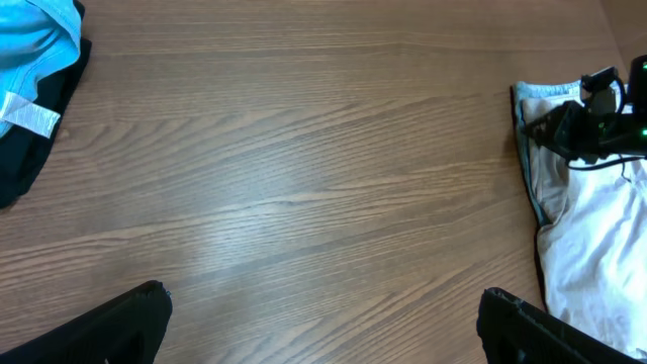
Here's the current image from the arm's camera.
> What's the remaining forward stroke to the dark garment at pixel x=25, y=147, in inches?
8.8 inches forward.
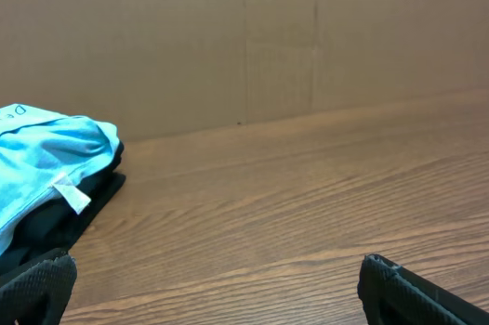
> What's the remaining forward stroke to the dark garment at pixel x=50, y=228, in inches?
7.3 inches forward.
